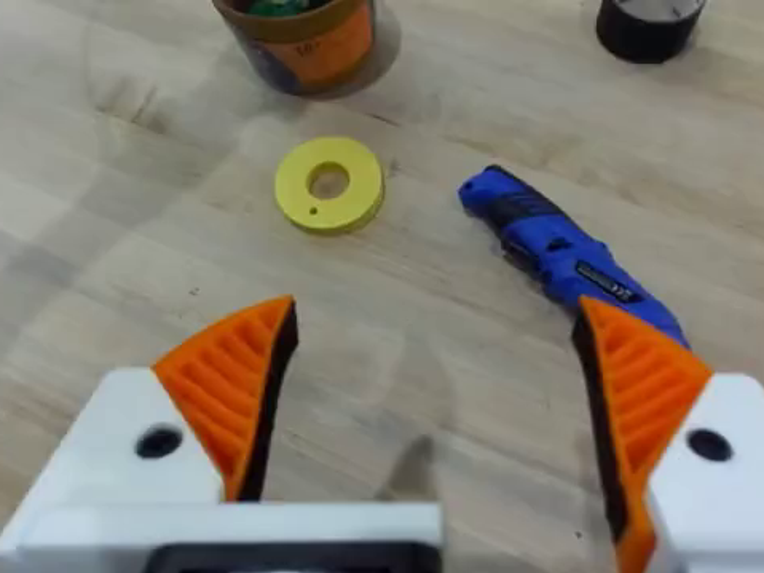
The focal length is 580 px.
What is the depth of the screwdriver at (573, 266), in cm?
43.3
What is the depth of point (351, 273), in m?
0.466
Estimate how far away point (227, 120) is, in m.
0.530
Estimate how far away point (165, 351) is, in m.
0.452
